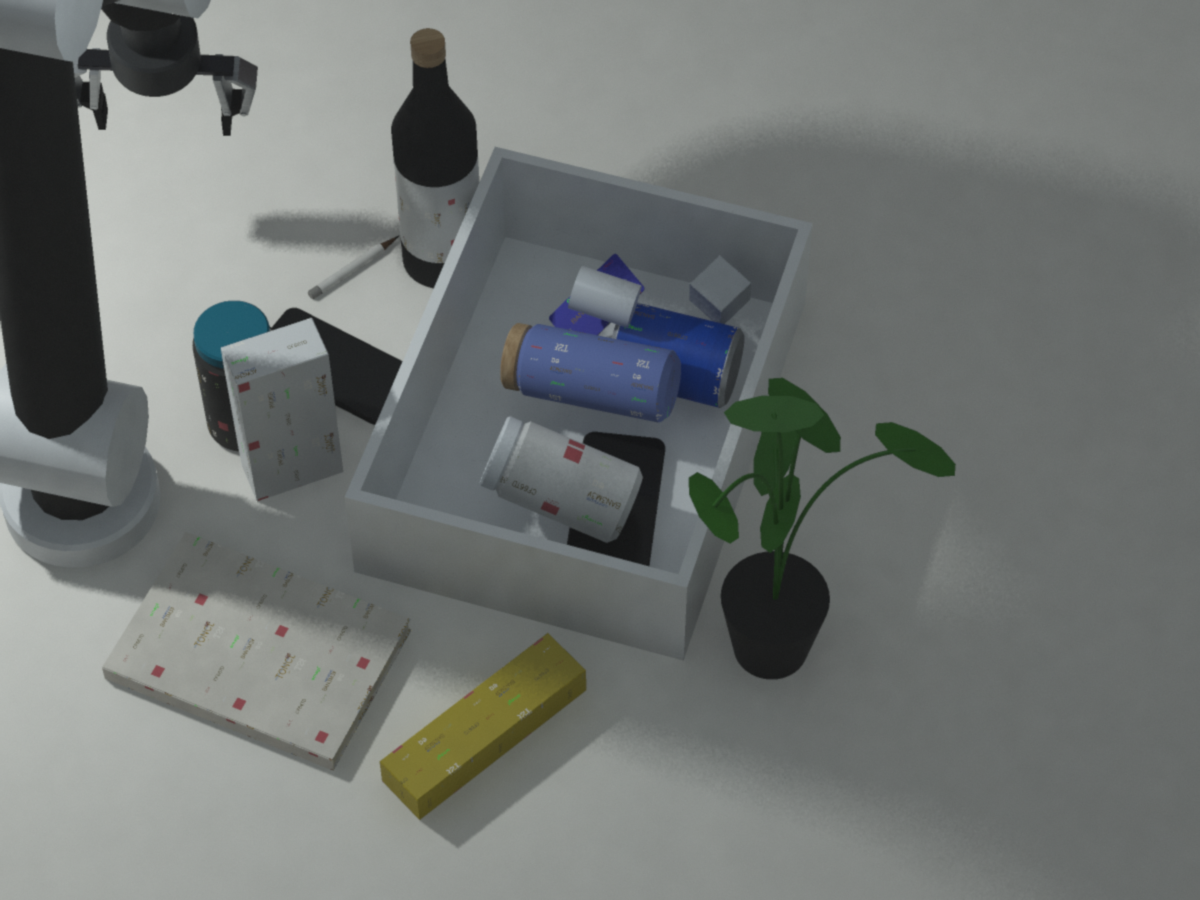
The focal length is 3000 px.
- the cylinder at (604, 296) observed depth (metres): 2.64
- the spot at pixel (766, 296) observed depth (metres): 2.77
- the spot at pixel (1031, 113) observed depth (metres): 2.91
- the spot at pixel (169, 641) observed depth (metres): 2.56
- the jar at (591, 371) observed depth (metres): 2.62
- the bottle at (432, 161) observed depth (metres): 2.64
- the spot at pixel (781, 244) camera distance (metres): 2.71
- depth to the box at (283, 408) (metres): 2.56
